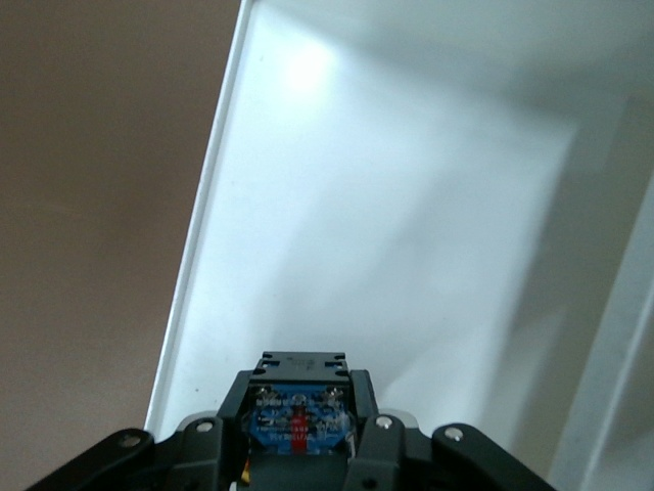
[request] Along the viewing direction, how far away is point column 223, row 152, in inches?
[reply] approx. 9.7 in
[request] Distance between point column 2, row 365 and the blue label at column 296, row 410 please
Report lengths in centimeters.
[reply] approx. 32.8 cm
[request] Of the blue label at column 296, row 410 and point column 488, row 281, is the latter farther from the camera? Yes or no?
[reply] yes
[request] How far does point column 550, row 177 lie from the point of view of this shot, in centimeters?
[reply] approx. 24.3 cm
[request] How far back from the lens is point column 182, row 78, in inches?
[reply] approx. 12.0 in
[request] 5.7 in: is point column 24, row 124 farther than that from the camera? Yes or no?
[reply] yes
